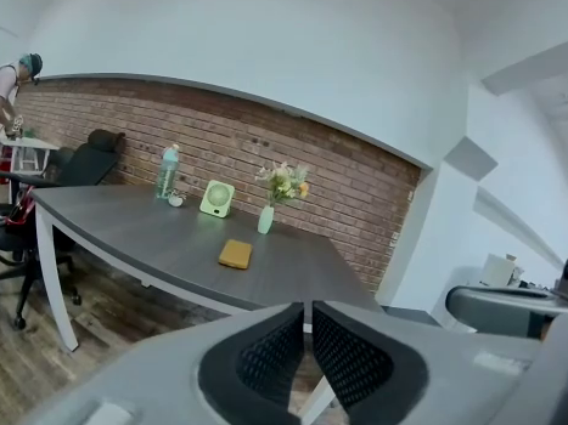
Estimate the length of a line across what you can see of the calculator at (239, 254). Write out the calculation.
Actual span ≈ 8.3 cm
Edges: (221, 251), (250, 257)
Span in the image = √((250 - 221)² + (257 - 251)²) = 30 px
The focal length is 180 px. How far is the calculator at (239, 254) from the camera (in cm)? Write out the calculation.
Depth = focal length × actual span / span in the image = 180 × 8.3 / 30 = 49.8 cm
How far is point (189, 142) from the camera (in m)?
1.01
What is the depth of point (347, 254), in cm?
122.8
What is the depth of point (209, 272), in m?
0.38
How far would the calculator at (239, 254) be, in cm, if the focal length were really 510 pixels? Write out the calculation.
Depth = focal length × actual span / span in the image = 510 × 8.3 / 30 = 141.1 cm
